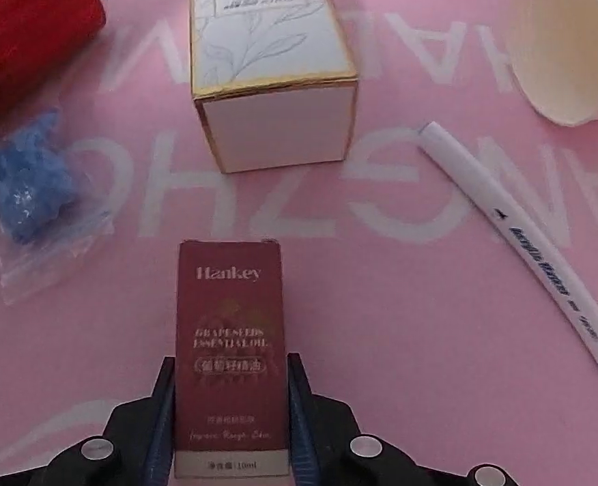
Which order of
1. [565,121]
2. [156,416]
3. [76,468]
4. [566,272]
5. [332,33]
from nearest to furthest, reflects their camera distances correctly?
1. [76,468]
2. [156,416]
3. [332,33]
4. [566,272]
5. [565,121]

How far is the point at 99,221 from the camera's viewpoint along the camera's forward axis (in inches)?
5.84

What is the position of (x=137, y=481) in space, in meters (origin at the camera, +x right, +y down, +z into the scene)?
(-0.028, 0.044, 0.064)

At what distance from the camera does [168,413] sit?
0.290 ft

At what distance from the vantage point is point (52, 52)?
0.489 feet

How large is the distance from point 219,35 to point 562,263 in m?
0.143

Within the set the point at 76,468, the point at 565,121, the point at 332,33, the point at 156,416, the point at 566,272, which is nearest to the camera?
the point at 76,468

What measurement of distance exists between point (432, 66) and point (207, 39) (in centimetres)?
10.6

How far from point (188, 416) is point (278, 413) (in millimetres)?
22

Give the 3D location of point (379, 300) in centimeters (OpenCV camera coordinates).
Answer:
(2.7, 1.9, 13.8)

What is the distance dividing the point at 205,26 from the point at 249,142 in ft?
0.134

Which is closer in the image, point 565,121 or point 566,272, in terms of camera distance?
point 566,272

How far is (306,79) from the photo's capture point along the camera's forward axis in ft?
0.360

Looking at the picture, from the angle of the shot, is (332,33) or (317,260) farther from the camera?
(317,260)

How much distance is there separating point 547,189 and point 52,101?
22.8 cm

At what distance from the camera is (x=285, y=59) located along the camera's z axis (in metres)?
0.112

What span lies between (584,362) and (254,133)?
0.147 m

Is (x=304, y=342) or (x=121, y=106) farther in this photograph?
(x=121, y=106)

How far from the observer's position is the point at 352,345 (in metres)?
0.133

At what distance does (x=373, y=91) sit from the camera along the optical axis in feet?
0.544

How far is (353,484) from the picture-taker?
0.070 m

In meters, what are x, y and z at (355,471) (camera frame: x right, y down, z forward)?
(0.012, 0.043, 0.072)

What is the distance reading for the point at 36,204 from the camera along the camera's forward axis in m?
0.134
